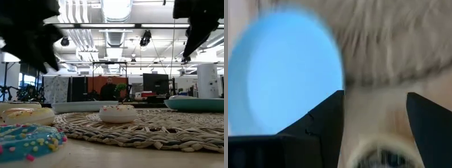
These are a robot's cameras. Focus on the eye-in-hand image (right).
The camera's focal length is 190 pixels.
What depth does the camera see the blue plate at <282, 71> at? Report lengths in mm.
240 mm, roughly.
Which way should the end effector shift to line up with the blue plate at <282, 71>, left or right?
From what I can see, left.
